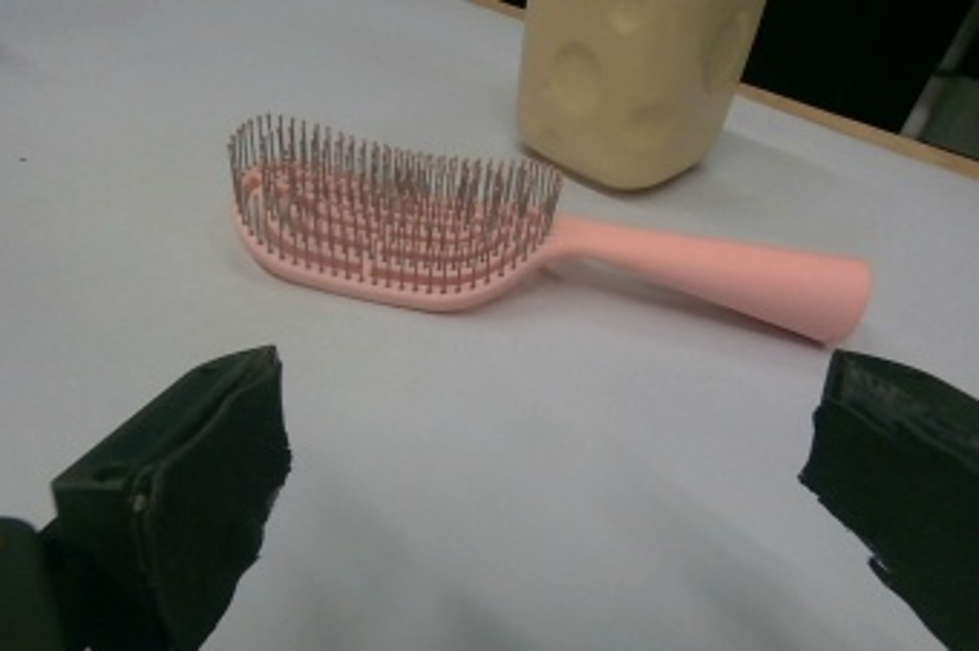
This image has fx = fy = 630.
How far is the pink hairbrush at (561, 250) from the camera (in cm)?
21.9
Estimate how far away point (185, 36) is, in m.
0.40
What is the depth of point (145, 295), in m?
0.21
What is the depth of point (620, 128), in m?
0.27
